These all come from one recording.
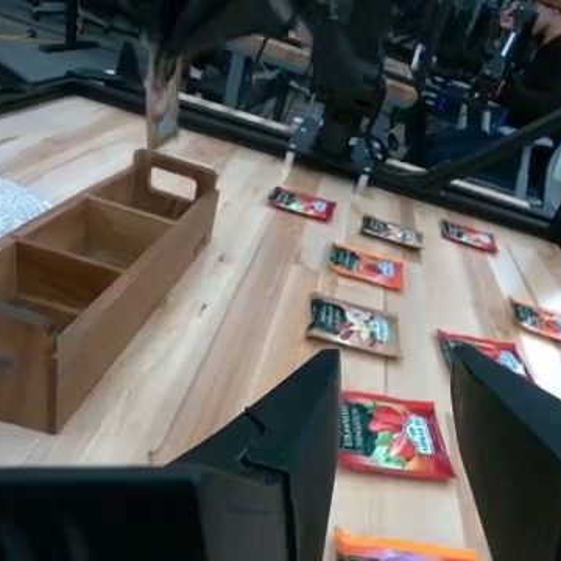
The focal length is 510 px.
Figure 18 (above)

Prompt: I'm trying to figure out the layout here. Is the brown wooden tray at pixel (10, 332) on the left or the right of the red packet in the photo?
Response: left

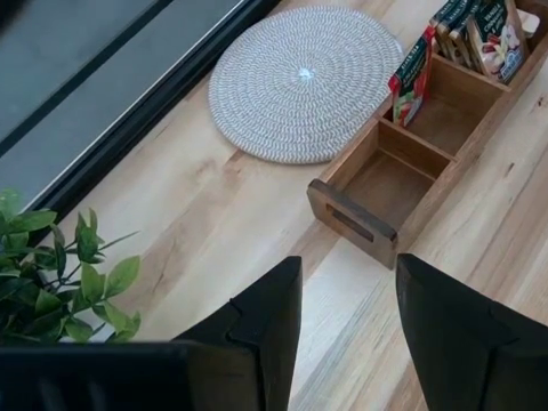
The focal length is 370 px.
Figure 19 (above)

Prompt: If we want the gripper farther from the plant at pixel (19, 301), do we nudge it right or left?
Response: right

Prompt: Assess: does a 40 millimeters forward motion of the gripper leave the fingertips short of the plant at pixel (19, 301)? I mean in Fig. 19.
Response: yes

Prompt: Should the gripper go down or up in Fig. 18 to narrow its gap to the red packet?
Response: down

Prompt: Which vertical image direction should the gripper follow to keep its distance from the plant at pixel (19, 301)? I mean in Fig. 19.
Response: up

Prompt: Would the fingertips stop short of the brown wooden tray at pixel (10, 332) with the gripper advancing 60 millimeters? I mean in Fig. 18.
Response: yes

